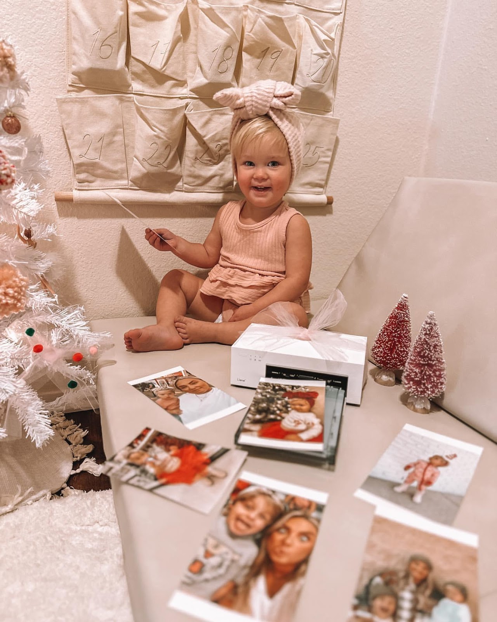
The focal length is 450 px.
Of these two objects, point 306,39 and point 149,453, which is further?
point 306,39

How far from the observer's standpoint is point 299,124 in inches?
45.4

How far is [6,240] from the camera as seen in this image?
3.16 feet

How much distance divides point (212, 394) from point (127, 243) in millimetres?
602

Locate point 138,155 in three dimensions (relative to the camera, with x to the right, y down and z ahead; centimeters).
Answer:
(-29, -41, 119)

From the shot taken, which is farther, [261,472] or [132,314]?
[132,314]

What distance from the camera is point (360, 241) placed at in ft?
5.18

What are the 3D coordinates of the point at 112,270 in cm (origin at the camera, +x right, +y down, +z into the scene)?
(-40, -12, 132)

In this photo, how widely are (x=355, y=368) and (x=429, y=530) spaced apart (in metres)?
0.34

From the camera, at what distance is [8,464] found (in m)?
1.07

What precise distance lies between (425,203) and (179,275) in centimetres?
68

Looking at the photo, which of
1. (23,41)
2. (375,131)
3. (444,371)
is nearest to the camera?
(444,371)

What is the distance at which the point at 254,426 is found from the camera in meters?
0.77

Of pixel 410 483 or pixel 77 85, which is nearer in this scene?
pixel 410 483

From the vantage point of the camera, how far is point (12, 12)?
1023mm

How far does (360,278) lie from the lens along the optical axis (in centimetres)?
120

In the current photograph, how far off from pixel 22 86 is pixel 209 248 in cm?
58

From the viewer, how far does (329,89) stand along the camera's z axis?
133 cm

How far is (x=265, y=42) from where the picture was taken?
3.96 feet

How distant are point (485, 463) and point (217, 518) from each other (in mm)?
478

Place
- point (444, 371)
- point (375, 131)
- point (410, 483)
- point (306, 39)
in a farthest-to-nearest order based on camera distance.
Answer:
point (375, 131), point (306, 39), point (444, 371), point (410, 483)

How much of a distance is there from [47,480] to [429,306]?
38.5 inches

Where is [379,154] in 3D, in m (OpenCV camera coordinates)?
(0.44, -0.52, 1.50)
